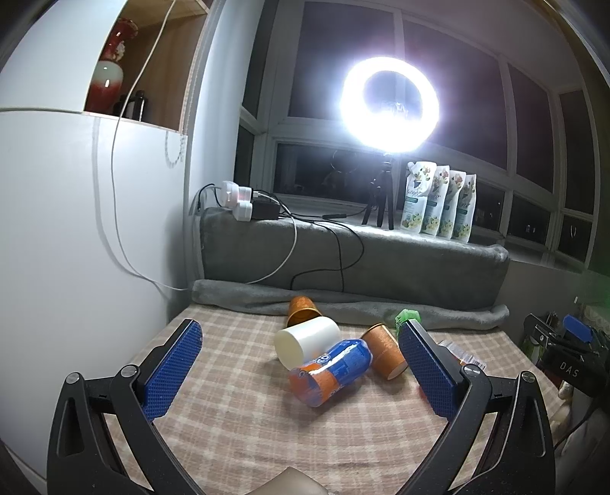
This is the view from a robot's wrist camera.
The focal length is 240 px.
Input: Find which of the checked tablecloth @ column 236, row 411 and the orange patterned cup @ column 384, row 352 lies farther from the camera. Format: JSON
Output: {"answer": "orange patterned cup"}
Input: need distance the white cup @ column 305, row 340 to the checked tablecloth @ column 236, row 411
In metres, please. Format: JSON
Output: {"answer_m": 0.147}
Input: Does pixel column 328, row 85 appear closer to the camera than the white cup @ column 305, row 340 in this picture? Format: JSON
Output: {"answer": false}
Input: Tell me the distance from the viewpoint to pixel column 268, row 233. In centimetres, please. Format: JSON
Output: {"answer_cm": 51.4}
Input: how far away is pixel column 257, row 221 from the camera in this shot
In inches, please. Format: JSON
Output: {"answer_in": 20.2}
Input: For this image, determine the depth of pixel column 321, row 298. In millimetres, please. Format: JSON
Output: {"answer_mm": 515}
